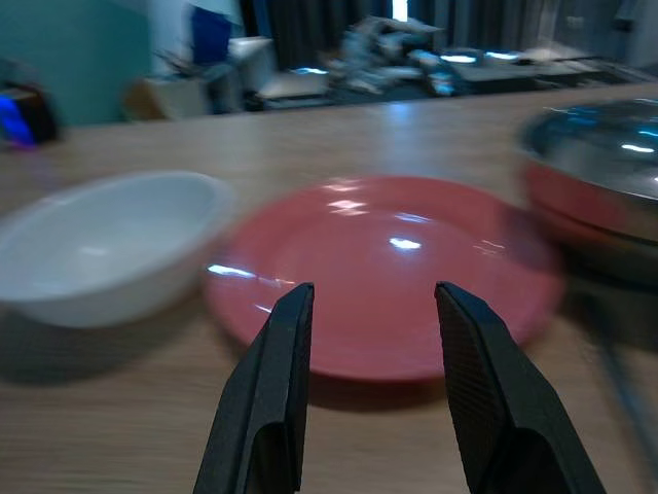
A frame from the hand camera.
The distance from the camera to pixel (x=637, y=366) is 18.7 cm.
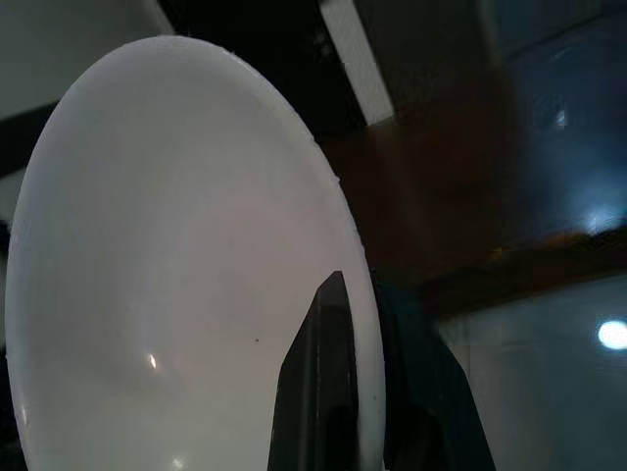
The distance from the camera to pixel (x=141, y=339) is 15.0 cm.
